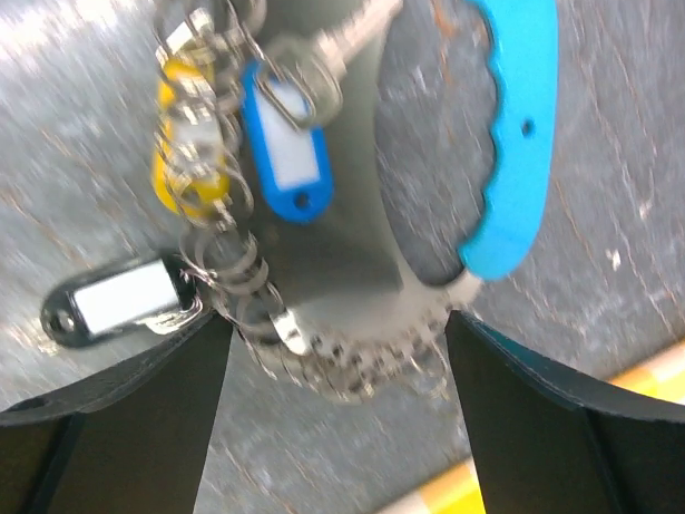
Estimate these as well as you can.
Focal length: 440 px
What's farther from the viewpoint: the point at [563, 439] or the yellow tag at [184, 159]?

Between the yellow tag at [184, 159] and the point at [563, 439], the one that lies farther from the camera is the yellow tag at [184, 159].

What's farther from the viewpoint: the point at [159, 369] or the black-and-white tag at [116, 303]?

Between the black-and-white tag at [116, 303] and the point at [159, 369], the one that lies farther from the camera is the black-and-white tag at [116, 303].

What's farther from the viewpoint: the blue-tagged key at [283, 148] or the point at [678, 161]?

Between the point at [678, 161] and the blue-tagged key at [283, 148], the one that lies farther from the camera is the point at [678, 161].

